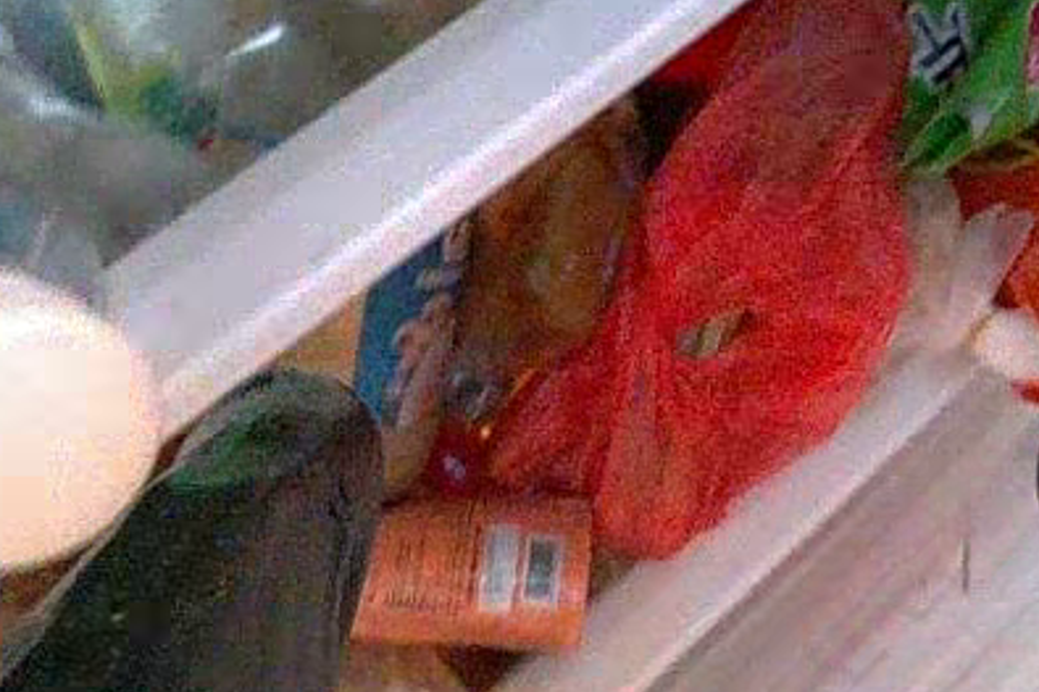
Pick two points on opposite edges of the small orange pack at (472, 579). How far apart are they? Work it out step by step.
Actual size ≈ 4.1 cm
Edge pixels: (472, 501), (472, 648)
Size in the image = 648 − 501 = 147 px
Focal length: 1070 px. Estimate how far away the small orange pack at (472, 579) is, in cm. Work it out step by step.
Depth = focal length × actual size ÷ size in the image = 1070 × 4.1 ÷ 147 = 29.8 cm
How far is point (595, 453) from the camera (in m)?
0.323
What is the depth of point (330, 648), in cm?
8.6
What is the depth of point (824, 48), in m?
0.308
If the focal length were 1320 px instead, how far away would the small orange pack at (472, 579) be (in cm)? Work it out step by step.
Depth = focal length × actual size ÷ size in the image = 1320 × 4.1 ÷ 147 = 36.8 cm
